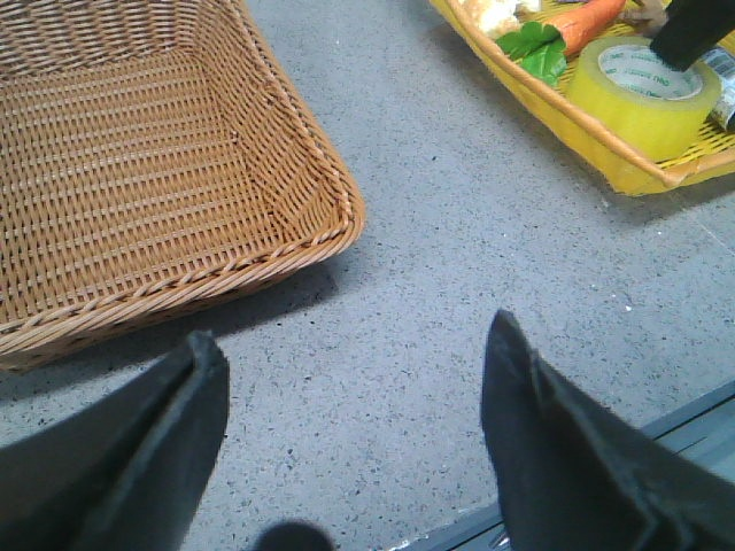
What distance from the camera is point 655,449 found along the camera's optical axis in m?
0.074

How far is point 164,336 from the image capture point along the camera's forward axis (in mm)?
328

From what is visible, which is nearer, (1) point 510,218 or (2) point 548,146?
(1) point 510,218

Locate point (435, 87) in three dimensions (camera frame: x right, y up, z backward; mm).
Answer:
(62, 150, -520)

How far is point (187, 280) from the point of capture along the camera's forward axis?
276 mm

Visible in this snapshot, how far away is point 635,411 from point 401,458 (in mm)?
137

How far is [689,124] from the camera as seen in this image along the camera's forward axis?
1.416ft

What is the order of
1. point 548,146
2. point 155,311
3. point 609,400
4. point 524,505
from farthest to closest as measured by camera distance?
point 548,146
point 609,400
point 155,311
point 524,505

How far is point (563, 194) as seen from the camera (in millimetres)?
434

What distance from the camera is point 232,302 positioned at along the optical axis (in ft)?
1.137

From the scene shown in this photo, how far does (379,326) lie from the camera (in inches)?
13.59

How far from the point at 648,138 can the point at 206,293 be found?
351mm

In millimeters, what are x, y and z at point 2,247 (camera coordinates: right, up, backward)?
(-224, 2, -348)

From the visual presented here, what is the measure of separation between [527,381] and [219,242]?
297 millimetres

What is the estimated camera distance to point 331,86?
51.1 centimetres

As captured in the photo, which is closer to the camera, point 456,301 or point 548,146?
point 456,301

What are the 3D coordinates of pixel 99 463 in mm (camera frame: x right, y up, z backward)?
(-32, -26, -68)

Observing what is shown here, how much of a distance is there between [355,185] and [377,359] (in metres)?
0.103

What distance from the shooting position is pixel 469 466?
29.2 centimetres

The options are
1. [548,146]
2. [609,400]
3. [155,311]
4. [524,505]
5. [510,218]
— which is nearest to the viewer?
[524,505]

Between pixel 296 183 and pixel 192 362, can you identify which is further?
pixel 296 183

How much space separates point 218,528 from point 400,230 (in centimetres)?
21.8

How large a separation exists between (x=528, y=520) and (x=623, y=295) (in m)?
0.317
